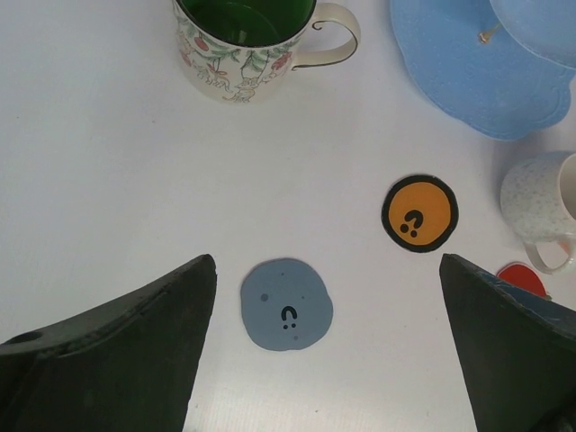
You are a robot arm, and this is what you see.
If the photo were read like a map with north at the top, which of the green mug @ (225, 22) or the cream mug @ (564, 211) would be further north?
the green mug
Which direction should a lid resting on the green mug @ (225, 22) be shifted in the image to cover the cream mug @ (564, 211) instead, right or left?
right
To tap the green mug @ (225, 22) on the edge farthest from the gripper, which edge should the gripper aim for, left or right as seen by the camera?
left
